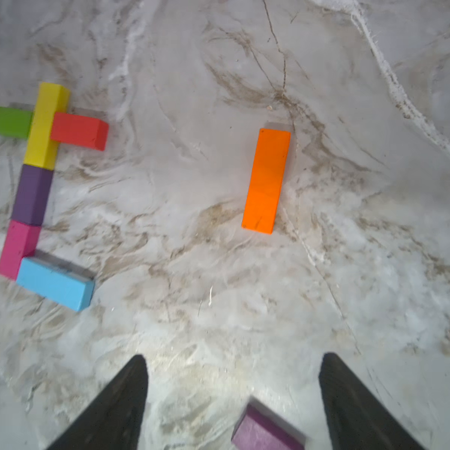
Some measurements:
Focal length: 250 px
Q1. gap between jaw tips and the short purple block @ (258, 435)? Round it. Say it as you would aloud.
A1. eighteen centimetres

Q2. lateral/vertical alignment correction for the long orange block @ (274, 139)
Round it. Say it as you would aloud.
A2. right by three centimetres / up by five centimetres

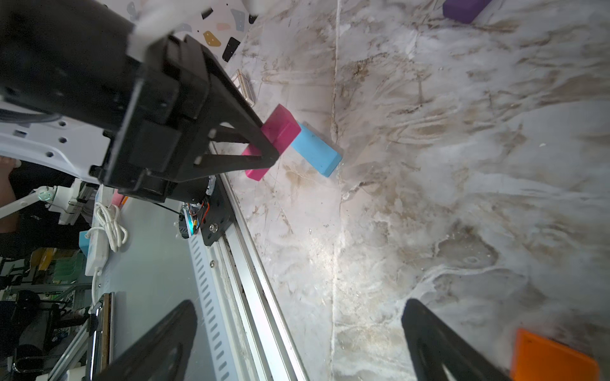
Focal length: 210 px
Q3. gap between jaw tips and the purple stem block? Round it. Say it as you would aloud.
A3. twenty-seven centimetres

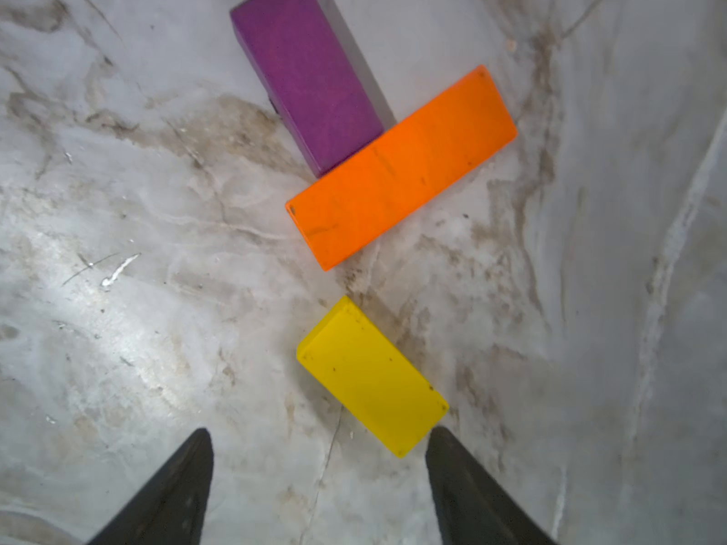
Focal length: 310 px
Q4. gap between jaw tips and the orange block @ (387, 181)? Round it. Say it as you would aloud.
A4. nine centimetres

